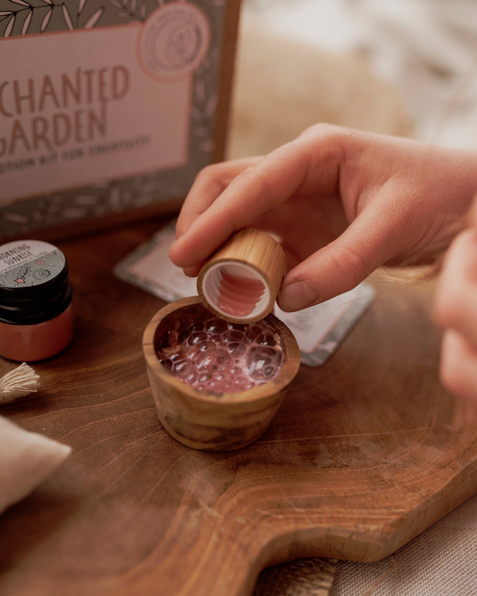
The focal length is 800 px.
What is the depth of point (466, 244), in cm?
26.5
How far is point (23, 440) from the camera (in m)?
0.280
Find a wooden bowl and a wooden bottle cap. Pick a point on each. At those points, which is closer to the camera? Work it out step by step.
Wooden bowl: pixel (211, 409), depth: about 28.4 cm
Wooden bottle cap: pixel (242, 276), depth: about 32.7 cm
Depths: 28.4 < 32.7
Answer: wooden bowl
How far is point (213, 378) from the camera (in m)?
0.306
